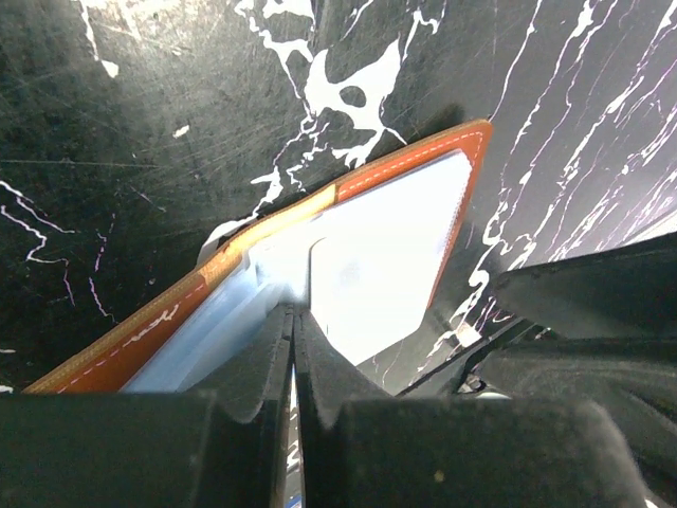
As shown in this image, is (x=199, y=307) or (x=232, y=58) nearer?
(x=232, y=58)

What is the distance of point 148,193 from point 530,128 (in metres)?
0.15

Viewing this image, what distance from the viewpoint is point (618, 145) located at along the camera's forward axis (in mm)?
260

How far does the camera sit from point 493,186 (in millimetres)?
193

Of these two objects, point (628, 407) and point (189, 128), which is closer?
point (189, 128)

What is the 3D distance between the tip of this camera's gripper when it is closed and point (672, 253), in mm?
123

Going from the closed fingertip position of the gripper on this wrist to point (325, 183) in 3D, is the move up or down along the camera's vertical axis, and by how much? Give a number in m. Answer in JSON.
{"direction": "up", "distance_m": 0.038}

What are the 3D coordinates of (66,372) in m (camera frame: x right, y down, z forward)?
(-0.064, 0.028, 0.101)

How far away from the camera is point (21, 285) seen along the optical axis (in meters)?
0.08

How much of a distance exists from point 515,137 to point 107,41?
0.15 m

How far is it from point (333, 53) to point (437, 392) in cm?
36.5

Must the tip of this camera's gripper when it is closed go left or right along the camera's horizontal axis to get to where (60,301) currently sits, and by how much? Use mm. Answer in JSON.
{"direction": "left", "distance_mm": 43}

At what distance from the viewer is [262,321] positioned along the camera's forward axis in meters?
0.13

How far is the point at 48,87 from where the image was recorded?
6.5 centimetres

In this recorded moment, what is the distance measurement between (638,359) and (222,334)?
11.0cm

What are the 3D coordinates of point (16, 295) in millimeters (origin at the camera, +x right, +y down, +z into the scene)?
(-63, 8, 84)

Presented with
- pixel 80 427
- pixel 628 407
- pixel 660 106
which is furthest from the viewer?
pixel 660 106

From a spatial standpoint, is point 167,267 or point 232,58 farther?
point 167,267

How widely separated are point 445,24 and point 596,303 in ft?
0.37

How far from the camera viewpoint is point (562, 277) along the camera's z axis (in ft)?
0.56

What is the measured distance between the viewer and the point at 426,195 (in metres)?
0.15

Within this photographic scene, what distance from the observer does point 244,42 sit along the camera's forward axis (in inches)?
3.23

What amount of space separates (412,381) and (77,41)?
0.30 meters

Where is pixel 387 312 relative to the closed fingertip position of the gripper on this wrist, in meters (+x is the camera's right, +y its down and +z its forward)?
(0.035, 0.005, 0.039)

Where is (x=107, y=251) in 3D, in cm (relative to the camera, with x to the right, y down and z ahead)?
(-4.8, -0.1, 9.1)

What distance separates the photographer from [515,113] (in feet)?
0.54

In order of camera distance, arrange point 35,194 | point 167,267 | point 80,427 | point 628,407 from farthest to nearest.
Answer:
point 628,407 → point 167,267 → point 35,194 → point 80,427
